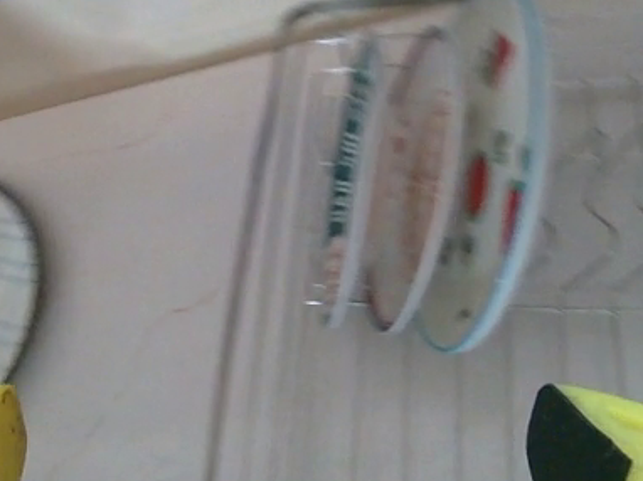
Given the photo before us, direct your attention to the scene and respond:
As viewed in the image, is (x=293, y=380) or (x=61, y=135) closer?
(x=293, y=380)

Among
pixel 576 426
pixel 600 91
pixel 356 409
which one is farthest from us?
pixel 600 91

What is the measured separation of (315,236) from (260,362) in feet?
0.33

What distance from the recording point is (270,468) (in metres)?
0.44

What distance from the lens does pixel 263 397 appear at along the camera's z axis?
461mm

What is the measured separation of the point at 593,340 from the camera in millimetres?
430

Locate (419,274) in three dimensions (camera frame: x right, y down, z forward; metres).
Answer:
(0.046, 0.016, 0.320)

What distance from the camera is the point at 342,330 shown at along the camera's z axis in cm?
46.6

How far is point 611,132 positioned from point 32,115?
509 mm

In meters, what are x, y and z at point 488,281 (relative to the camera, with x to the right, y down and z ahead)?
(0.076, 0.018, 0.311)

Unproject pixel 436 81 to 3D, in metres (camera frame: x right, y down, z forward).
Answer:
(0.060, -0.084, 0.348)

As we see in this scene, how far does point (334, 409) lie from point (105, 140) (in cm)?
31.8

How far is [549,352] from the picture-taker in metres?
0.43

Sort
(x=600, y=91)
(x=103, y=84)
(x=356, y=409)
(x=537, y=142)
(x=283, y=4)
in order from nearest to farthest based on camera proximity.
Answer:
(x=537, y=142), (x=356, y=409), (x=600, y=91), (x=283, y=4), (x=103, y=84)

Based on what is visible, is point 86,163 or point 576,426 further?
point 86,163

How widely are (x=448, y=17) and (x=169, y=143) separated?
26.3cm

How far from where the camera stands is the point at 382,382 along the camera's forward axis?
44.6cm

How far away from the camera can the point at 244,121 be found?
55.8 centimetres

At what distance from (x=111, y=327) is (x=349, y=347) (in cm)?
18.6

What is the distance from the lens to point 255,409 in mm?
458

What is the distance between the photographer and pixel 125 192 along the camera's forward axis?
0.56 meters

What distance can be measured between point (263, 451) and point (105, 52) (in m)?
0.37
